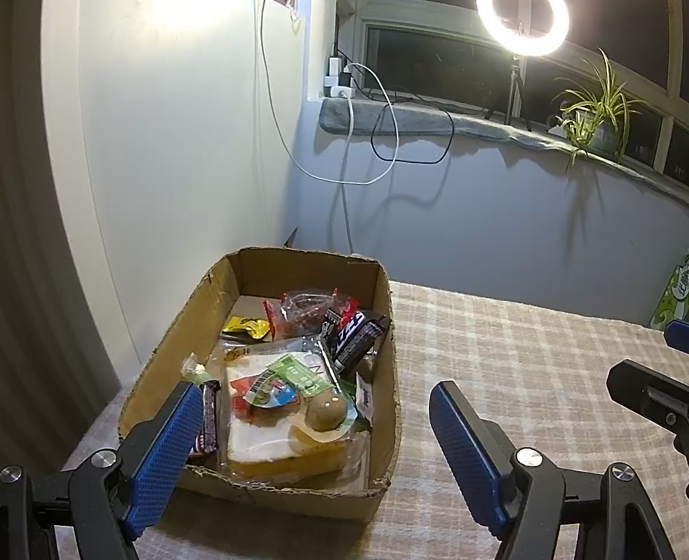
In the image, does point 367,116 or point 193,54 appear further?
point 367,116

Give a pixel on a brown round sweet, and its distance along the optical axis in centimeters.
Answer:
[327,412], 21.6 centimeters

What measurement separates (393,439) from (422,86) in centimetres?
149.6

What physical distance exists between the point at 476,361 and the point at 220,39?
1.559 feet

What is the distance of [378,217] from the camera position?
2.799ft

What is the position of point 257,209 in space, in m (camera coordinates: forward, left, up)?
(0.595, 0.149, 0.122)

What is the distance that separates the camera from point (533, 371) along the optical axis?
0.339 m

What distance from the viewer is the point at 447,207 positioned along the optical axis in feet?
2.655

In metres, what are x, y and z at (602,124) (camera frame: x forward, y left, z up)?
(0.633, -0.630, 0.375)

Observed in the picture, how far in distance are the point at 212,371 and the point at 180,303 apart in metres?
0.130

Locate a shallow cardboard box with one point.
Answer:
[385,370]

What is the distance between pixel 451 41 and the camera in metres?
1.206

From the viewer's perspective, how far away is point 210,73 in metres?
0.350

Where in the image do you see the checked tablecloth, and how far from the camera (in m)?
[527, 358], 0.354 m

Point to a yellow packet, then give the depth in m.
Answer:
[245, 328], 0.330 m

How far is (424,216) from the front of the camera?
0.832 meters

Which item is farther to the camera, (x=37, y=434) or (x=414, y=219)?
(x=414, y=219)

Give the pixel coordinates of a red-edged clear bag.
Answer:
(306, 306)

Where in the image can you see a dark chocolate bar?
(359, 338)

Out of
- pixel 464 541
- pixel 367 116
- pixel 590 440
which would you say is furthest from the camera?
pixel 367 116

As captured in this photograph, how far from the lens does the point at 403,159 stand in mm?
770

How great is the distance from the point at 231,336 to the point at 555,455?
12.89 inches

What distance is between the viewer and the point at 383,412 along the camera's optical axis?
0.241m
